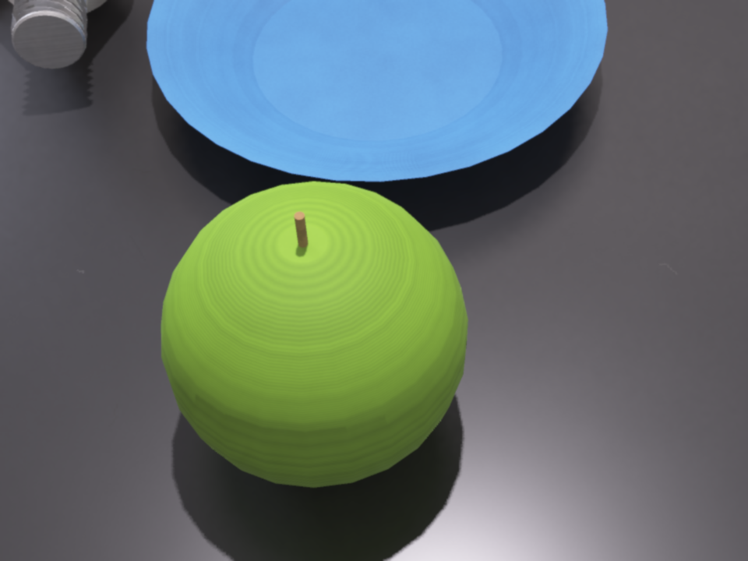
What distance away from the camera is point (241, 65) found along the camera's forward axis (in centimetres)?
40.3

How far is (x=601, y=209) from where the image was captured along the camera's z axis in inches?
14.23

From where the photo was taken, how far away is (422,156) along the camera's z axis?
359 mm

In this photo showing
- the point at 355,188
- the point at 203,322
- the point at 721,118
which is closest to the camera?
the point at 203,322

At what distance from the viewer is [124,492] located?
0.998 ft

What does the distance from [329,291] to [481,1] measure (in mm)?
209

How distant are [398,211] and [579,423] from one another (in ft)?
0.281

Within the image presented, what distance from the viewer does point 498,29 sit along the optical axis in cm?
41.3

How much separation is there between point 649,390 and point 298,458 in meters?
0.115

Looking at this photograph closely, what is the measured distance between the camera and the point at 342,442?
259 mm

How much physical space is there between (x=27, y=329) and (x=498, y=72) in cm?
18.9

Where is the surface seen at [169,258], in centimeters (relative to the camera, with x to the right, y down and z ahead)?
(-6.7, -0.7, 35.5)

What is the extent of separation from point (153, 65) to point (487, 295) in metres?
0.144

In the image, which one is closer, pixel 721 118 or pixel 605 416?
pixel 605 416

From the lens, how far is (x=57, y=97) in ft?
1.328

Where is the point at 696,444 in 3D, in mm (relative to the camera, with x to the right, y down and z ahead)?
(91, 46, 307)

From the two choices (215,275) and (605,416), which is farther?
(605,416)

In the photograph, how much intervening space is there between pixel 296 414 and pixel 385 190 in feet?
0.440

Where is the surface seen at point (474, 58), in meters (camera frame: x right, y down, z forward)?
(0.037, -0.083, 0.404)

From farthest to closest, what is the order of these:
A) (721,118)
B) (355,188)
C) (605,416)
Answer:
1. (721,118)
2. (605,416)
3. (355,188)

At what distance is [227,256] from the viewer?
0.860 feet

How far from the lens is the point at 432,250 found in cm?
27.4

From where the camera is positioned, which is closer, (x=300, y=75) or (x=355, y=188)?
(x=355, y=188)
